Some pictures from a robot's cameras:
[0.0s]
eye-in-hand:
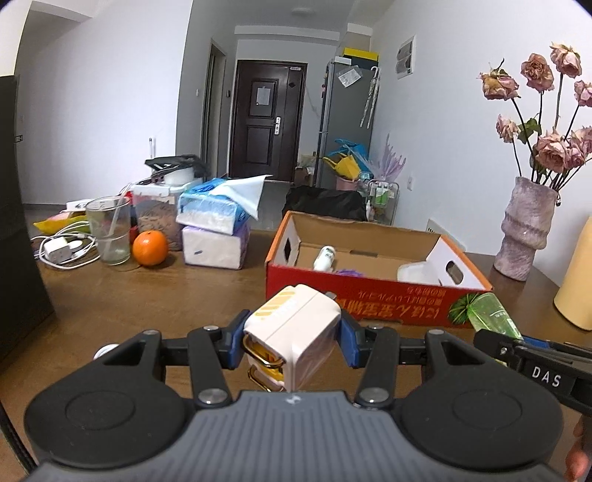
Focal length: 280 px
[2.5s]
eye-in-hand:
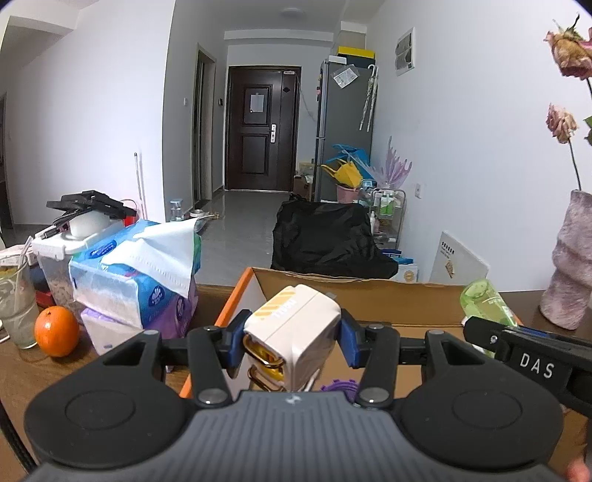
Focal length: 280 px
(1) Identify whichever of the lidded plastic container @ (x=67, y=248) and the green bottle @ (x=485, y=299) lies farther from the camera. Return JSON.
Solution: {"value": "lidded plastic container"}
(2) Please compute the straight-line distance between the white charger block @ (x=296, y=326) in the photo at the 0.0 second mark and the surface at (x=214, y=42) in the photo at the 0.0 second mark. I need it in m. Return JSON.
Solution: {"value_m": 3.77}
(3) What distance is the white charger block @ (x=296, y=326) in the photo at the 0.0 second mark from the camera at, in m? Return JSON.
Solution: {"value_m": 0.12}
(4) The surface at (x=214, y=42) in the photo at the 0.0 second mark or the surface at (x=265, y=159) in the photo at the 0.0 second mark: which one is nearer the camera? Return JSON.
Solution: {"value": "surface at (x=214, y=42) in the photo at the 0.0 second mark"}
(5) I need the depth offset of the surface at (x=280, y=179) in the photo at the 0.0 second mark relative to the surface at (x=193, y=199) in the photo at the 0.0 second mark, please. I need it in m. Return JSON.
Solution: {"value_m": 4.26}
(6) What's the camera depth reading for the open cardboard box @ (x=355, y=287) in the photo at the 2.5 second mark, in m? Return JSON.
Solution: {"value_m": 0.33}
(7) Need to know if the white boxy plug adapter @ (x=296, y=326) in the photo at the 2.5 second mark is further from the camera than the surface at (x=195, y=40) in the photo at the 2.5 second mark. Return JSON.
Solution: {"value": false}
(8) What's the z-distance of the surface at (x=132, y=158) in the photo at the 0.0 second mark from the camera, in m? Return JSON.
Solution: {"value_m": 2.36}
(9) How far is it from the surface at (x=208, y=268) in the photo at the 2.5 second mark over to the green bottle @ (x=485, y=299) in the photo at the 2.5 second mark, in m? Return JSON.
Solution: {"value_m": 2.02}
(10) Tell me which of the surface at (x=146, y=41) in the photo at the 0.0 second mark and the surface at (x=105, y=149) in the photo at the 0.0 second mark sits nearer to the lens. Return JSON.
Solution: {"value": "surface at (x=146, y=41) in the photo at the 0.0 second mark"}
